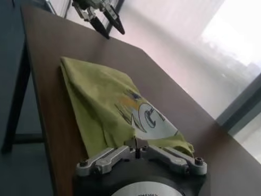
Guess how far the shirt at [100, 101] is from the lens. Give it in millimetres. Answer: 353
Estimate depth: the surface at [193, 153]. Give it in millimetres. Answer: 395
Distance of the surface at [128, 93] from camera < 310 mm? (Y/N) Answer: N
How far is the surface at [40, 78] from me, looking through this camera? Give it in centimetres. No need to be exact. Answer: 34
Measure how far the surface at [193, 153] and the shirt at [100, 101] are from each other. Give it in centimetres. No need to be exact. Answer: 24
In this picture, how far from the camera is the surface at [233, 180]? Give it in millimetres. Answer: 390
